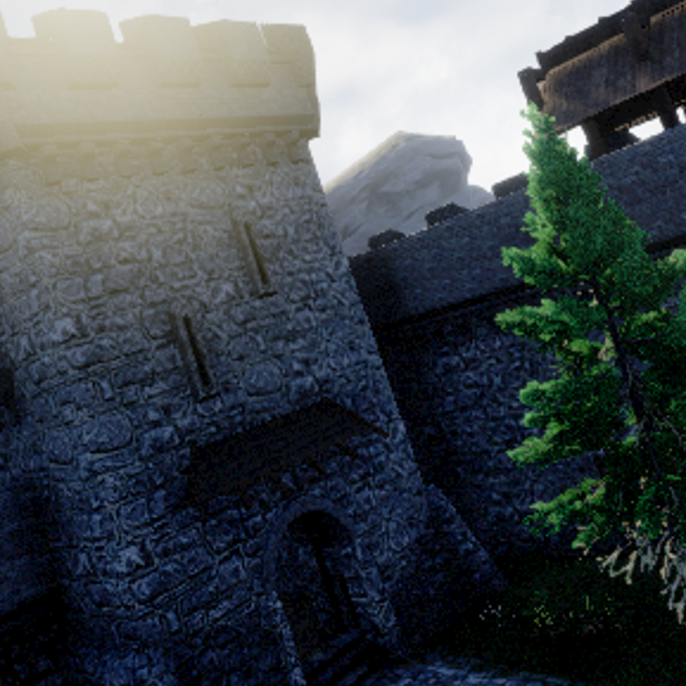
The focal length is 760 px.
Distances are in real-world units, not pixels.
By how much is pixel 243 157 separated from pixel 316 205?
114 inches

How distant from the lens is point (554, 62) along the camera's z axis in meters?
23.7

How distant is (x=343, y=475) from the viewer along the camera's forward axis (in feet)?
67.3

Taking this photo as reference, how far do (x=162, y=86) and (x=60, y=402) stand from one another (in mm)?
8243

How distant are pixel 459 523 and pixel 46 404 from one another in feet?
40.2

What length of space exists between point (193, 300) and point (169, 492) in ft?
15.0

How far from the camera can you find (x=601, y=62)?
22.3 metres

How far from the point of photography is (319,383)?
67.7 ft

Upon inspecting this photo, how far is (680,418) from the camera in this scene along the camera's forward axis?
13828 mm

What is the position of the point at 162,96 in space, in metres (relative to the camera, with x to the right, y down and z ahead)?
(-4.56, -6.25, 18.18)

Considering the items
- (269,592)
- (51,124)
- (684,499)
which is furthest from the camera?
(269,592)

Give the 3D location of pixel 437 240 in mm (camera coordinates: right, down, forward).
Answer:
(2836, -3358, 25125)

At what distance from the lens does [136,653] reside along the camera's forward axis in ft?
51.1

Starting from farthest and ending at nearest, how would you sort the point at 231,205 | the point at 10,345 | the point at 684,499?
the point at 231,205
the point at 10,345
the point at 684,499

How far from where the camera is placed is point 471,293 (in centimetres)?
2484

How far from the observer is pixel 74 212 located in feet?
53.2

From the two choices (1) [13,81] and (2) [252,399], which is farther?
(2) [252,399]

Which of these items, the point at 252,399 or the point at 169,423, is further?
the point at 252,399

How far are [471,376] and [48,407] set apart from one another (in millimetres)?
14469

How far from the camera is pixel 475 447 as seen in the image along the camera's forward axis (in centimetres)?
2671

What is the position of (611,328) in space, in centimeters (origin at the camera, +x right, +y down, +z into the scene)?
(473, -36, 1522)

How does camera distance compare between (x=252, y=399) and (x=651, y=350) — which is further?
(x=252, y=399)

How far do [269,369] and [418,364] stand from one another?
8.99 m
